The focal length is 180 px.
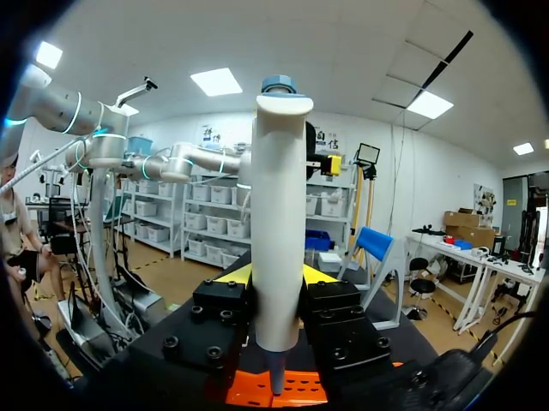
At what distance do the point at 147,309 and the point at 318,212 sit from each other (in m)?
2.023

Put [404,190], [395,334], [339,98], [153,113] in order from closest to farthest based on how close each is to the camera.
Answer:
[395,334], [339,98], [404,190], [153,113]

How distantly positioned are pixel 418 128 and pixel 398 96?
1.149 metres

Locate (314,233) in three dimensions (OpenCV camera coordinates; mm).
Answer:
(524, 481, 2573)

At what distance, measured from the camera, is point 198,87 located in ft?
7.040

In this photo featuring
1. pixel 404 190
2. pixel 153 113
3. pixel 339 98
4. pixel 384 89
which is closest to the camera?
pixel 384 89

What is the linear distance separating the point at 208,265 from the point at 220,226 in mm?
678

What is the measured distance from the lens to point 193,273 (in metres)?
2.087

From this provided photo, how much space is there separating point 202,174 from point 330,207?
1788 mm

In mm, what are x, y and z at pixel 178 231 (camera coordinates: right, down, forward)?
(-1663, 525, 2675)

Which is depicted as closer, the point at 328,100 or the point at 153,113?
the point at 328,100

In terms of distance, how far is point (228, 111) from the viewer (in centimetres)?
295.3

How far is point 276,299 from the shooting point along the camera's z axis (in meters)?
0.077

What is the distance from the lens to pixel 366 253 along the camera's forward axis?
2.078 ft

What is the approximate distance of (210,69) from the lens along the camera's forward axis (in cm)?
174.0

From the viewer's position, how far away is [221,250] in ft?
7.520

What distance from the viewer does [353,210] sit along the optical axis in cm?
200.3

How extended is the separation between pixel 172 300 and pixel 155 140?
3.378m

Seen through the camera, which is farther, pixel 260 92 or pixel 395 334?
pixel 260 92

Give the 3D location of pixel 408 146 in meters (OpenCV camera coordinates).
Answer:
(2.303, -0.945, 2.491)

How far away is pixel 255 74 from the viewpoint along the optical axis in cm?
187.9

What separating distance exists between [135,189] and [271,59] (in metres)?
3.191

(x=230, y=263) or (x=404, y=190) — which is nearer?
(x=230, y=263)
